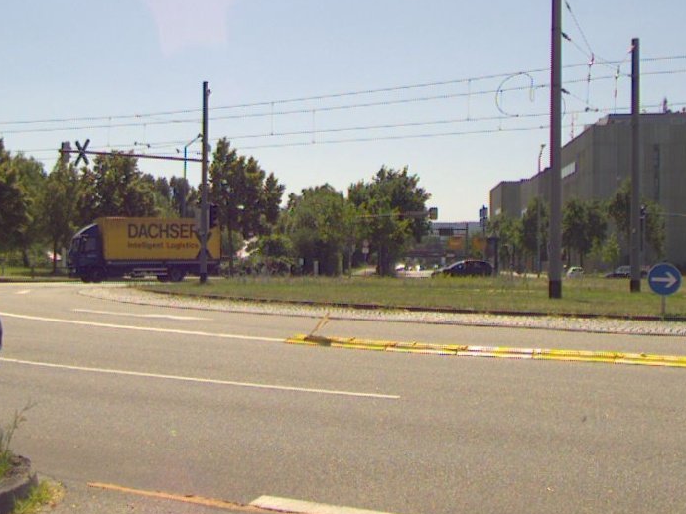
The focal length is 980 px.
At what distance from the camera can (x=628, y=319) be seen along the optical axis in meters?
17.5

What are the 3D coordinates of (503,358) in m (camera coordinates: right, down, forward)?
(1.89, 1.17, 12.15)

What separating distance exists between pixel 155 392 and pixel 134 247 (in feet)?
158

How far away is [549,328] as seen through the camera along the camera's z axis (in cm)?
1609

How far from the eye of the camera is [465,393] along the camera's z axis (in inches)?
377

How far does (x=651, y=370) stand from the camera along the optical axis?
1128cm

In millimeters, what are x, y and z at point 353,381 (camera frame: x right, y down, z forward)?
(81, 1214, 10027)

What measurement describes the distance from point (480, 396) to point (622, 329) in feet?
24.6

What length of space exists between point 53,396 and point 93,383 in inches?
32.1

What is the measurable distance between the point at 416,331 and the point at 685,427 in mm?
7234

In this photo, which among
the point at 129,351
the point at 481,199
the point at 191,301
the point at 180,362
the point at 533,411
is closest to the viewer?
the point at 533,411

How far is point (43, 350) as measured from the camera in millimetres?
12249

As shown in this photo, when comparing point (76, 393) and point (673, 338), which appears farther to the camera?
point (673, 338)

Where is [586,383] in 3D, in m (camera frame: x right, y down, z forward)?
(2.45, 1.24, 10.44)

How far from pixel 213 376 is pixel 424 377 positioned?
2238mm

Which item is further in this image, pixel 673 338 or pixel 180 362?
pixel 673 338

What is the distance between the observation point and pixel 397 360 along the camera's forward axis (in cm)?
1179

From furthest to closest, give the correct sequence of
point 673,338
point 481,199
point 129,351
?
point 481,199 > point 673,338 > point 129,351

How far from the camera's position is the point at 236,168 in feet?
241

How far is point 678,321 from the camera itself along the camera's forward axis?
56.3 ft

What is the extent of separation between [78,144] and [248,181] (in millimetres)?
29142

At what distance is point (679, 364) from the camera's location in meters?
11.8

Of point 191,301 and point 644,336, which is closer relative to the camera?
point 644,336
